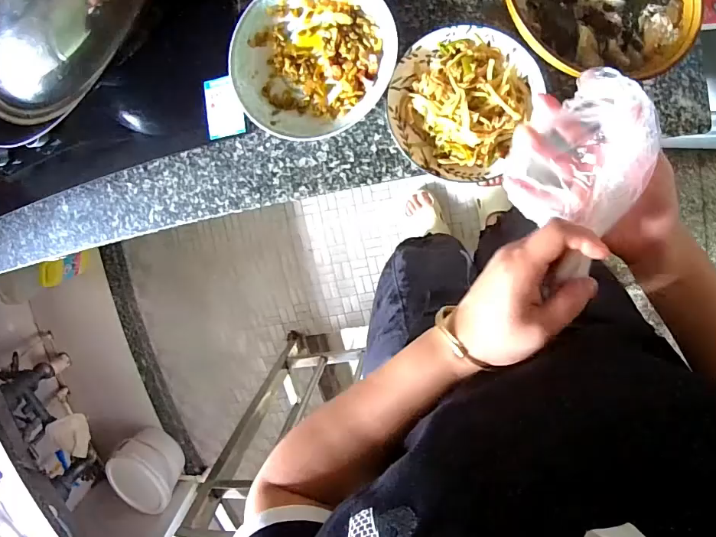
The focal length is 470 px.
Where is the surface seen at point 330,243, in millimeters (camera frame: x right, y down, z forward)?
(-78, -71, 1339)

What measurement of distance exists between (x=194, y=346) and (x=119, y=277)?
1.084ft

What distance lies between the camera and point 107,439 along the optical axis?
1442 millimetres

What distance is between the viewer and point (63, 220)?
1.936 ft

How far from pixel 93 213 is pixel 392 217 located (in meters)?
0.848

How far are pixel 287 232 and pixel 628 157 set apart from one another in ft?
3.663

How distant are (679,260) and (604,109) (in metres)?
0.135

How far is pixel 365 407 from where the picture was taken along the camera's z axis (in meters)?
0.340

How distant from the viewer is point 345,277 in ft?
4.502

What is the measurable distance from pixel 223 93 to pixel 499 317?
15.54 inches

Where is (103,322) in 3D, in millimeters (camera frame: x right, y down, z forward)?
(-868, 187, 1416)

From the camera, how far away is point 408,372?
13.07 inches

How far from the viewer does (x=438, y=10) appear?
1.472ft

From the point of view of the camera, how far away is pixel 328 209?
130.5cm

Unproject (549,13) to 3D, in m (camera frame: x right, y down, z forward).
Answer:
(0.169, -0.241, 0.368)

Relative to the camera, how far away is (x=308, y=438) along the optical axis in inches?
13.44

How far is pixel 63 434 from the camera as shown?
3.792ft
